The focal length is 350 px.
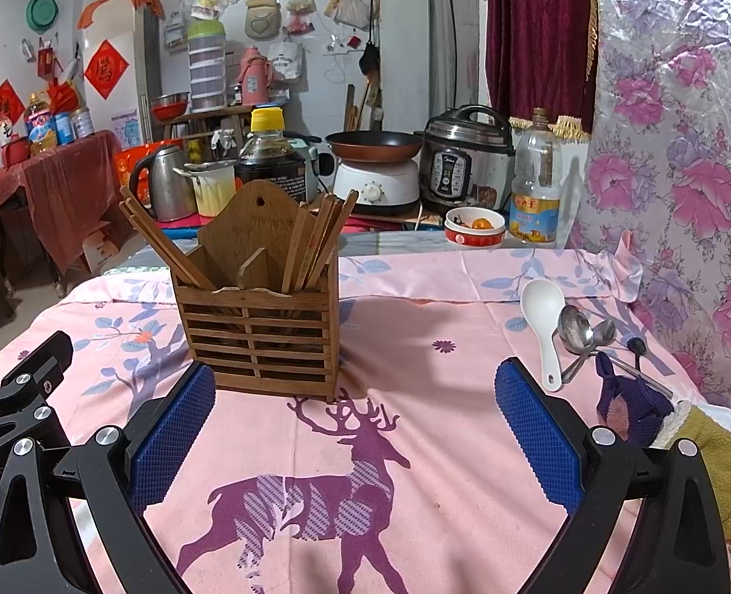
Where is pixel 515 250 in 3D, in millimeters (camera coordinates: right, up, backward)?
(268, 79, -572)

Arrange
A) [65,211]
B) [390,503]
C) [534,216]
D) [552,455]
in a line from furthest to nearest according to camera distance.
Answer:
[65,211], [534,216], [390,503], [552,455]

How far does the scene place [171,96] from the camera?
1542 millimetres

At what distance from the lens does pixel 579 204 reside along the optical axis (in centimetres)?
59.3

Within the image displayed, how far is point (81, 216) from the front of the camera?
1346 mm

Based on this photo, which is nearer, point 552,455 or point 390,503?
point 552,455

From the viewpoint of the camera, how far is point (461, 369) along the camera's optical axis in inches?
13.85

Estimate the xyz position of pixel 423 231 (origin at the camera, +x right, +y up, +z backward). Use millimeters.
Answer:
(130, 145, -756)

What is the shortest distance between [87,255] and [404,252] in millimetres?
1859

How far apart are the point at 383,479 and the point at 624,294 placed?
0.51 metres

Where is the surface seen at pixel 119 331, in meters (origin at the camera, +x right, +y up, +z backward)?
(-0.346, -0.057, -0.399)

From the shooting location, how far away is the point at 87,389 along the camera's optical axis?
290mm

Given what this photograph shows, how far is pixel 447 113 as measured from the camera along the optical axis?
0.83 meters

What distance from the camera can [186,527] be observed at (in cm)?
18.7

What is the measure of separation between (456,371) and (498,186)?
2.085 ft

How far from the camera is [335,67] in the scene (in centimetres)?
191.4

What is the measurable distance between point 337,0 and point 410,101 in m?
0.88

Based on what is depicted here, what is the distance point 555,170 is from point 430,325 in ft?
1.52

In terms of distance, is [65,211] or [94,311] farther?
[65,211]

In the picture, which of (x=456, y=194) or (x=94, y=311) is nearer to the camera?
(x=94, y=311)

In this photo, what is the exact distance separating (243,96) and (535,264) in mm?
1913

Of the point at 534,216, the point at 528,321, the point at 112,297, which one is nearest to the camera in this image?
the point at 528,321

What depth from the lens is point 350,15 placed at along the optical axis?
168.0 cm
